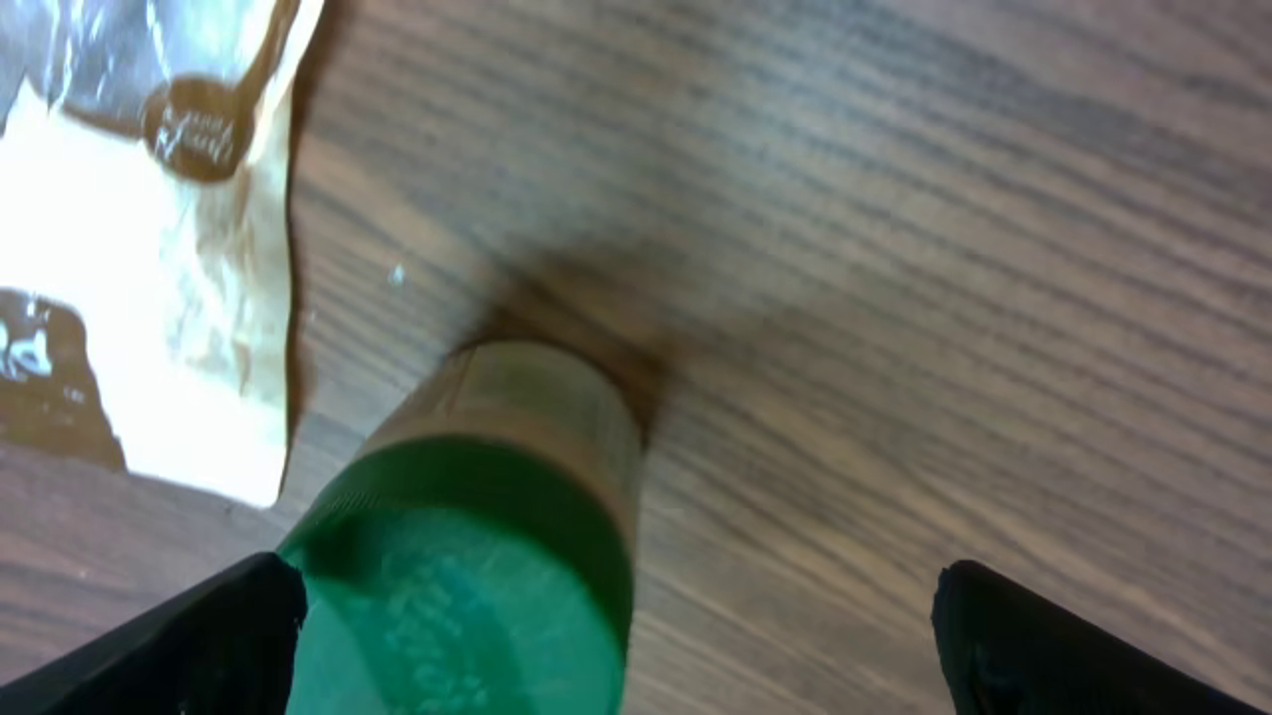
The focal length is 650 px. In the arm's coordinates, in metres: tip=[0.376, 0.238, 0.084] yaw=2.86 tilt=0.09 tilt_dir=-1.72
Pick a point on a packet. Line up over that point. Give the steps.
Packet: at (144, 80)
Going straight down, the gripper lands at: (636, 374)
Error right in the picture ~ -0.104 m
Error up in the picture ~ 0.074 m
Picture right, in the arm's axes = (cos(yaw), sin(yaw)) = (cos(2.86), sin(2.86)) = (-0.961, 0.278)
Picture up, in the arm's axes = (-sin(yaw), cos(yaw)) = (-0.278, -0.961)
Move = error right * picture right + error up * picture up = -0.104 * (-0.961, 0.278) + 0.074 * (-0.278, -0.961) = (0.079, -0.100) m
New position = tip + move = (0.376, 0.238) + (0.079, -0.100) = (0.455, 0.138) m
Distance to move = sqrt(0.079**2 + (-0.100)**2) = 0.127 m
Already lined up (within 0.02 m)? 0.127 >= 0.02, so no
